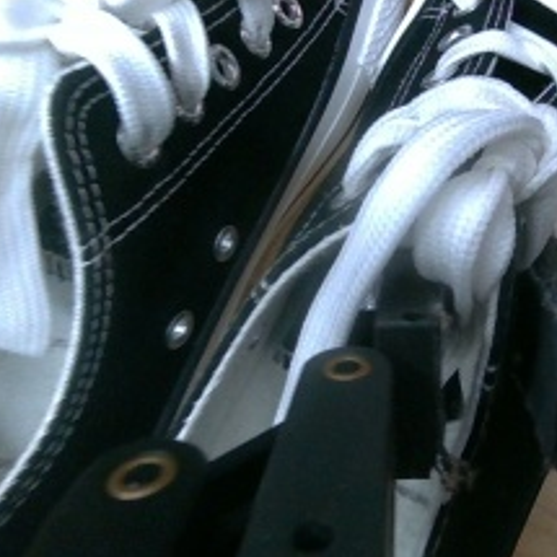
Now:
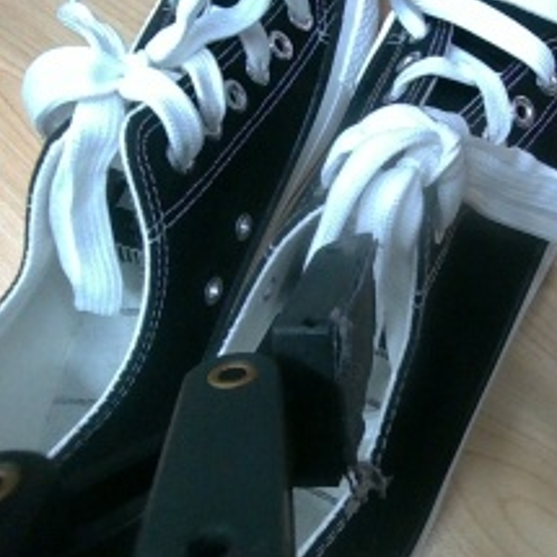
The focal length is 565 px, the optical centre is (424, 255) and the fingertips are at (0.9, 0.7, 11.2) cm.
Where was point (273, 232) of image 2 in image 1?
[264, 258]
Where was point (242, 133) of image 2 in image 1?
[230, 117]
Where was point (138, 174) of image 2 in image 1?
[68, 164]
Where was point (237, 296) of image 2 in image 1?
[213, 338]
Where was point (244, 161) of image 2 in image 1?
[231, 156]
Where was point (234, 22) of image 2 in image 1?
out of view
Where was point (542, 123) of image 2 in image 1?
out of view
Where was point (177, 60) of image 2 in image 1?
[144, 9]
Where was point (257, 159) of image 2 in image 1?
[249, 154]
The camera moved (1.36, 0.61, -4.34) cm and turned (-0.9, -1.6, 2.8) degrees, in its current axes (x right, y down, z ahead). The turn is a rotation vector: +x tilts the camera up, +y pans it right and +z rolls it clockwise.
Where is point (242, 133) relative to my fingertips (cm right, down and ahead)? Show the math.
Same point in image 1: (230, 117)
Lens distortion: small
Without the rotation = (230, 117) rotated by (0.9, 1.6, -2.8) degrees = (240, 118)
Disparity in y = 118 - 133 = -15 px
Pixels from centre = 118 - 255 = -137 px
Depth = (focal length * move down - pixels from centre * move ahead) / disparity = (565 * 0.61 - (-137) * (-4.34)) / (-15) = (344.65 - 594.58) / (-15) = -249.93 / (-15) = 16.7 cm
Right of the camera = (x - centre x) * depth / focal length = (242 - 424) * 16.7 / 565 = -5.4 cm
Down from the camera = (y - centre y) * depth / focal length = (133 - 255) * 16.7 / 565 = -3.6 cm
Offset = (right, down, depth) - fingertips = (-5.4, -3.6, 16.7) - (0.9, 0.7, 11.2) = (-6.3, -4.3, 5.5) cm
Between the fingers? no
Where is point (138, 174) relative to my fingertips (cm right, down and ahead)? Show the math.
Same point in image 1: (68, 164)
Lens distortion: small
Without the rotation = (68, 164) rotated by (0.9, 1.6, -2.8) degrees = (85, 173)
Disparity in x = 85 - 138 = -53 px
Pixels from centre = 85 - 424 = -339 px
Depth = (focal length * move right - pixels from centre * move ahead) / disparity = (565 * 1.36 - (-339) * (-4.34)) / (-53) = (768.4 - 1471.26) / (-53) = -702.86 / (-53) = 13.3 cm
Right of the camera = (x - centre x) * depth / focal length = (138 - 424) * 13.3 / 565 = -6.7 cm
Down from the camera = (y - centre y) * depth / focal length = (174 - 255) * 13.3 / 565 = -1.9 cm
Offset = (right, down, depth) - fingertips = (-6.7, -1.9, 13.3) - (0.9, 0.7, 11.2) = (-7.6, -2.6, 2.1) cm
Between the fingers? no
